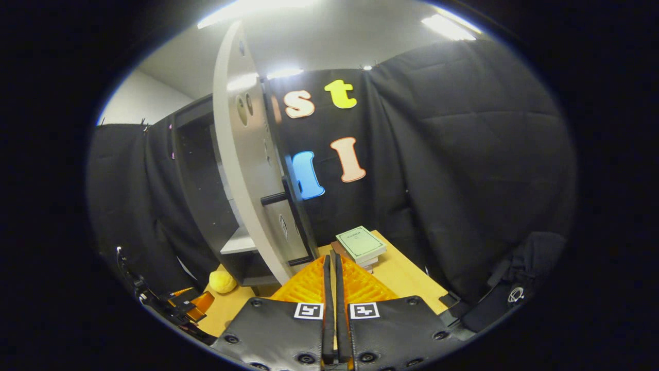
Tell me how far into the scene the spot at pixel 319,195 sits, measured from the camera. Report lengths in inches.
38.5 inches
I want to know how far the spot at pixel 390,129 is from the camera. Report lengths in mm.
989 millimetres
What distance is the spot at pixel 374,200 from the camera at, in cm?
111.0 centimetres
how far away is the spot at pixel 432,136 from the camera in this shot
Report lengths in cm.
76.4 centimetres
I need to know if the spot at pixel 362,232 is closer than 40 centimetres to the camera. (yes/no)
no
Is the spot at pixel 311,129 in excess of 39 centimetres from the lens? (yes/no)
yes
